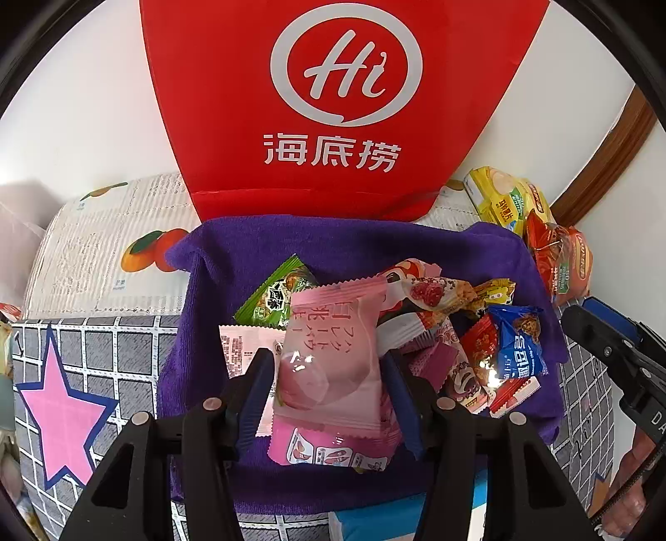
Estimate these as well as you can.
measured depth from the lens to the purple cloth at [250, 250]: 0.19 m
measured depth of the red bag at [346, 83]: 0.11 m
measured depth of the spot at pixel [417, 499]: 0.11 m
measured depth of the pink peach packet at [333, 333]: 0.11 m
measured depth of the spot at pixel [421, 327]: 0.12 m
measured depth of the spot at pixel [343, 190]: 0.19 m
